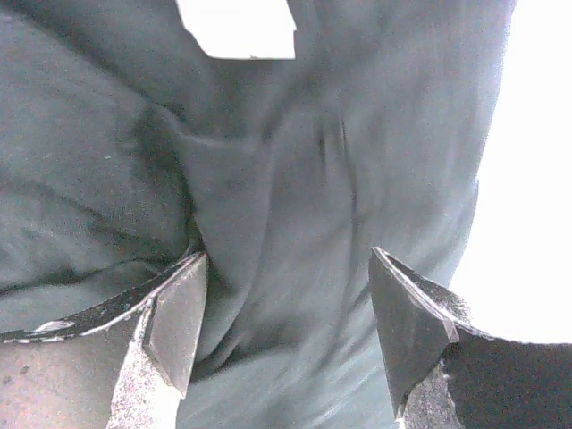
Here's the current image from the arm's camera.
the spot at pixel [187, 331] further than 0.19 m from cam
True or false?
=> false
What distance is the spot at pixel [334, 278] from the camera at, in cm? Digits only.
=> 18.9
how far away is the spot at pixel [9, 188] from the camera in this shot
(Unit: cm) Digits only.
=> 11.6
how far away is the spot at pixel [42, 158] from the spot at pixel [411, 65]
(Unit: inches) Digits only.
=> 6.2
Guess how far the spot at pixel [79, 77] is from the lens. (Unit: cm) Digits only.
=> 11.4
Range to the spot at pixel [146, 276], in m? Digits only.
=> 0.140
